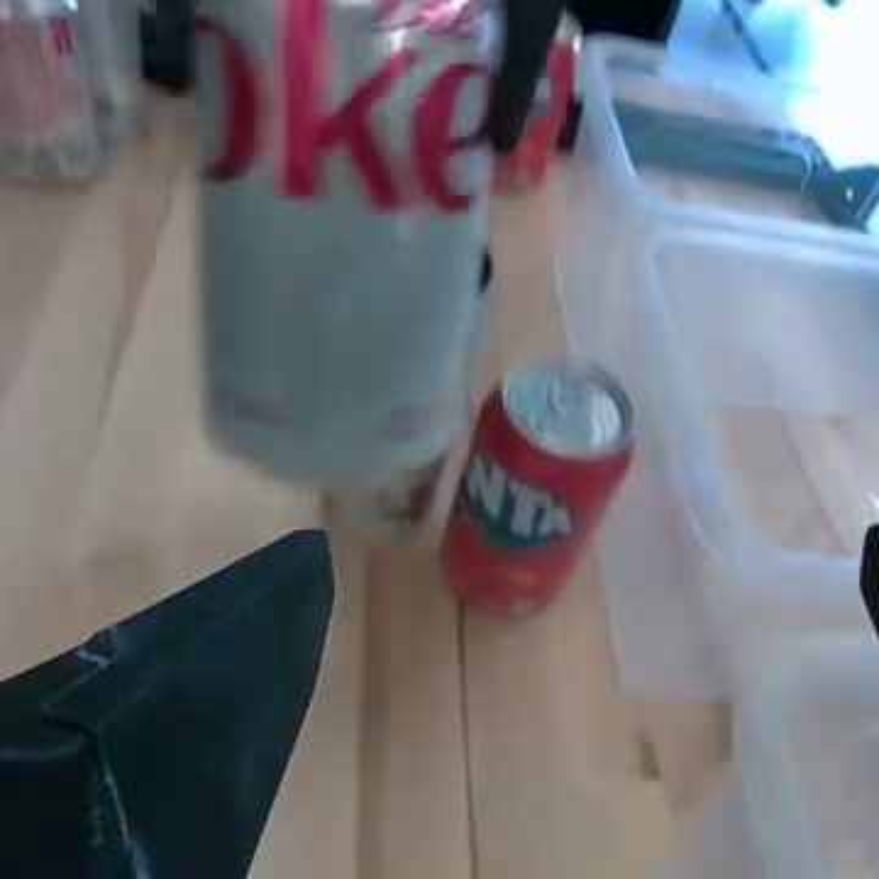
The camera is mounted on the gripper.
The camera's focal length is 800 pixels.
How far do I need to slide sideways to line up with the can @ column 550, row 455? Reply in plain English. Should be 0.007m left.
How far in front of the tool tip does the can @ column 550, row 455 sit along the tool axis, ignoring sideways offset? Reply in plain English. Around 0.178m forward.
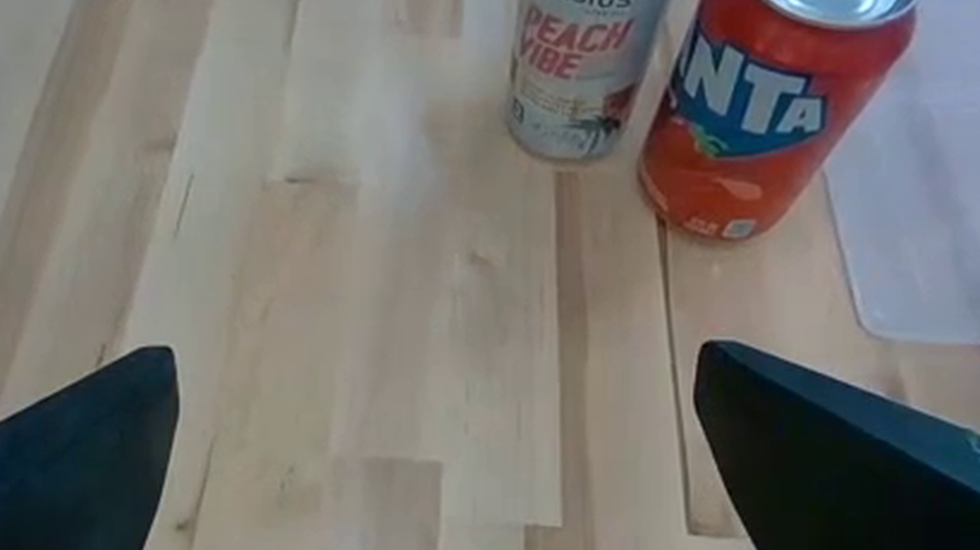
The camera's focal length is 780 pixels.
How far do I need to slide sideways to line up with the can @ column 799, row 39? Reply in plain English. Should be 0.116m right.
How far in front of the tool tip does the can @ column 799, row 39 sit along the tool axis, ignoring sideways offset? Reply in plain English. Around 0.144m forward.
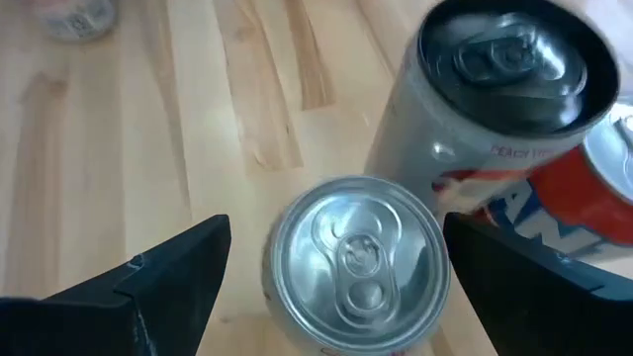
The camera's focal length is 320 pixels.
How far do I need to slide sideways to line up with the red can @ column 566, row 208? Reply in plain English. Should be 0.087m right.
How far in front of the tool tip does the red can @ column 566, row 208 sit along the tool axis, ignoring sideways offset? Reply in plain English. Around 0.015m forward.
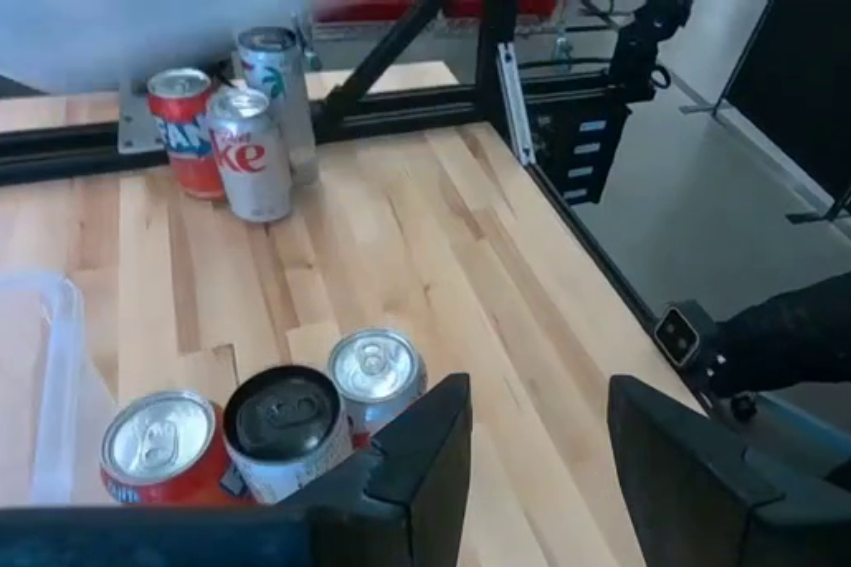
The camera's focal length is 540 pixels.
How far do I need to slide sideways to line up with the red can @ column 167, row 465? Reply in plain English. Should be 0.175m left.
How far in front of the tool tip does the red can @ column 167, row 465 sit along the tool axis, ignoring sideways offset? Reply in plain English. Around 0.127m forward.
